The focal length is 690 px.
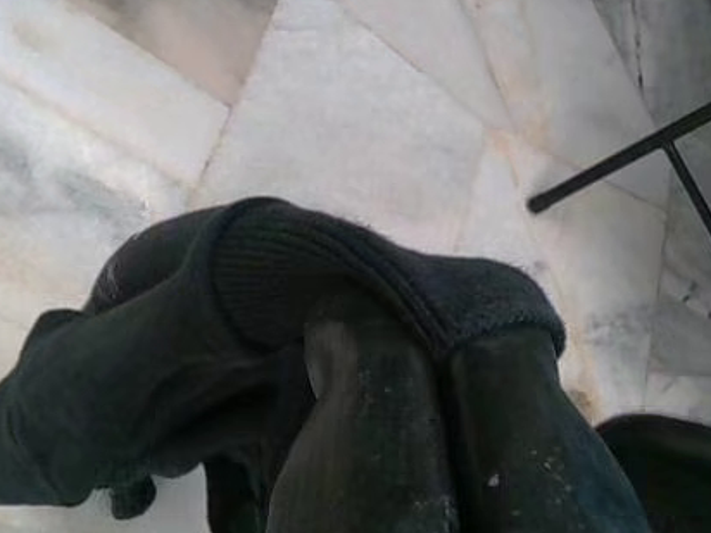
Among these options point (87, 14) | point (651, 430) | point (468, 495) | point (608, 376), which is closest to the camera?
point (468, 495)

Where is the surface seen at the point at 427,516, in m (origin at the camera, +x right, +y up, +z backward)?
(0.006, -0.021, -0.057)

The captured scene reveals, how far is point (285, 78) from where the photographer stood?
0.84m

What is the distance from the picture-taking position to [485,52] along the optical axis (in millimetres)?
961

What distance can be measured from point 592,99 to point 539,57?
0.328ft

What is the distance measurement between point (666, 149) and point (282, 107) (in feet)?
1.50

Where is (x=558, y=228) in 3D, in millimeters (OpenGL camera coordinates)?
(272, 51, -929)

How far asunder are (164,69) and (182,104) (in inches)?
1.77

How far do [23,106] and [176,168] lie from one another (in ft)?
0.54

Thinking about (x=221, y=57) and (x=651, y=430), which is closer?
(x=651, y=430)

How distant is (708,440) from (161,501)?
0.63m

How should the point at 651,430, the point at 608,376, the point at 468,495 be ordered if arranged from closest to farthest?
the point at 468,495
the point at 651,430
the point at 608,376

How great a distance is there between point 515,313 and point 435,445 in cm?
2.1

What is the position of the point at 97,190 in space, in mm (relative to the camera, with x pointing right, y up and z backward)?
(-271, 80, -733)

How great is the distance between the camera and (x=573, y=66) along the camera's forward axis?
1009 mm

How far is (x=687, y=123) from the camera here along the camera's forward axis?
800 mm

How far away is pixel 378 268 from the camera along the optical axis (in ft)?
0.27

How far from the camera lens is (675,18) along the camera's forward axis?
1.10m

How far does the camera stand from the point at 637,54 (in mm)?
1057

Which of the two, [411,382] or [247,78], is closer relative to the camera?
[411,382]

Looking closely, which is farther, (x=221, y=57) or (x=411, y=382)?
(x=221, y=57)

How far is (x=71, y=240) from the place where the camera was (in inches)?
28.06

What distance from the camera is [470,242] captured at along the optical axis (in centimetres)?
87.8
